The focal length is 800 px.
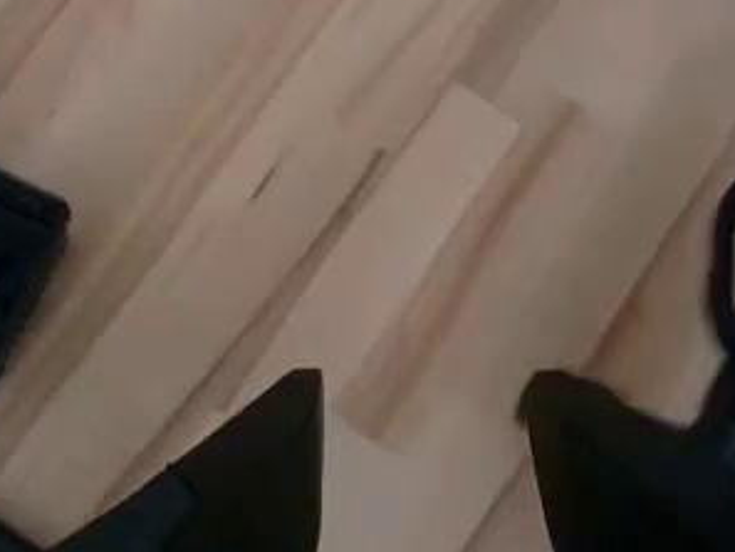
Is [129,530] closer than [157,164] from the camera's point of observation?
Yes

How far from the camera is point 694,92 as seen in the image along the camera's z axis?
0.416 metres

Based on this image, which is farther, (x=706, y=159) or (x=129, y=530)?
(x=706, y=159)

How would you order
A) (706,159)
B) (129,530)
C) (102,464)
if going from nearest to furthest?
(129,530) < (102,464) < (706,159)

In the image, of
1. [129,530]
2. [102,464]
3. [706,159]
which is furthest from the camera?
[706,159]

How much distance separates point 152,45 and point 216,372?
6.60 inches

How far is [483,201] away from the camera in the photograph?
1.332ft

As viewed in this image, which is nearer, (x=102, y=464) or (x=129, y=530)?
(x=129, y=530)

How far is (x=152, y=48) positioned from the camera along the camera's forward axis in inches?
15.89

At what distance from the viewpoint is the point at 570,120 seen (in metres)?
0.411

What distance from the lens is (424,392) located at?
397mm

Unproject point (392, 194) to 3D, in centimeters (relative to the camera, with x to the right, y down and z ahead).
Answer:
(1.2, -4.1, 40.4)

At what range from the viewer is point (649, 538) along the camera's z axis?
73mm

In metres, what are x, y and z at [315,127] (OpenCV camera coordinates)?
(-0.026, -0.075, 0.405)

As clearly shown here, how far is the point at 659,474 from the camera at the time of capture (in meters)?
0.075

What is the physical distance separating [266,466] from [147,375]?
332 mm

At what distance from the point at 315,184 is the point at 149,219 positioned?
8.4cm

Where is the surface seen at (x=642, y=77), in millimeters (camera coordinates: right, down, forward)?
(143, -103, 415)

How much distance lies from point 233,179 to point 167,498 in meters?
0.343

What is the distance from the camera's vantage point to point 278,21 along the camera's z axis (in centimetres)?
40.8

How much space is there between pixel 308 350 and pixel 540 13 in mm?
211

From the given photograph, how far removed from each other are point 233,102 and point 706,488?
0.362 m

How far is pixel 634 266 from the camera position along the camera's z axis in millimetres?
407
